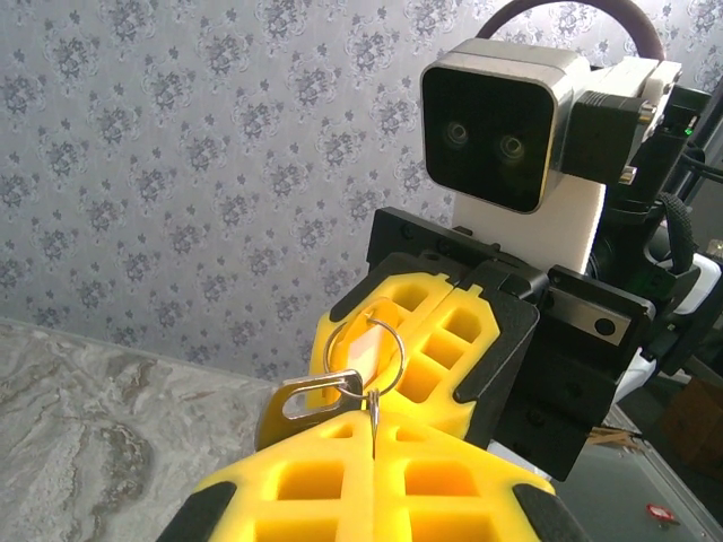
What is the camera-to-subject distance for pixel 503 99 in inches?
4.66

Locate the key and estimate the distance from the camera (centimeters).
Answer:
(359, 352), 12.1 centimeters

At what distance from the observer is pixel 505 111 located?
120mm

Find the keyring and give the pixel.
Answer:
(320, 398)

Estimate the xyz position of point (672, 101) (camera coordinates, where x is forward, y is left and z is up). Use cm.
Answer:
(17.2, -12.0, 6.7)

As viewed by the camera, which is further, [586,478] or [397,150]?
[586,478]

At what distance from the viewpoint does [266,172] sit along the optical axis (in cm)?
61.8

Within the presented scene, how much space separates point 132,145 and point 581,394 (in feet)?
2.048

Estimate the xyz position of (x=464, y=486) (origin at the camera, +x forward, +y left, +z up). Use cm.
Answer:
(7.0, -1.6, -3.4)

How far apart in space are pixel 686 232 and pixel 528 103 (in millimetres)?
160

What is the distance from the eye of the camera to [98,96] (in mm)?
565

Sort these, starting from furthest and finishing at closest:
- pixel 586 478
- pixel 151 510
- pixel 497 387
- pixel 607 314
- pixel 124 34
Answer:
pixel 586 478 > pixel 124 34 > pixel 151 510 > pixel 607 314 > pixel 497 387

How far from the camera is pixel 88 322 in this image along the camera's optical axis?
688mm

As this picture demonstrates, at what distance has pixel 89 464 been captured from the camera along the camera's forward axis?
46.1cm

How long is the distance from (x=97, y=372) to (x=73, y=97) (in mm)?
357

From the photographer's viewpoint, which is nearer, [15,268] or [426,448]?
[426,448]

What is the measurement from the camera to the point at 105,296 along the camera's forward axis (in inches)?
26.51

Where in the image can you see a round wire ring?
(395,344)

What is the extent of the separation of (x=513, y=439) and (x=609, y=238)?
0.123 m

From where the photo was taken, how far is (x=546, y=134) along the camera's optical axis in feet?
0.386
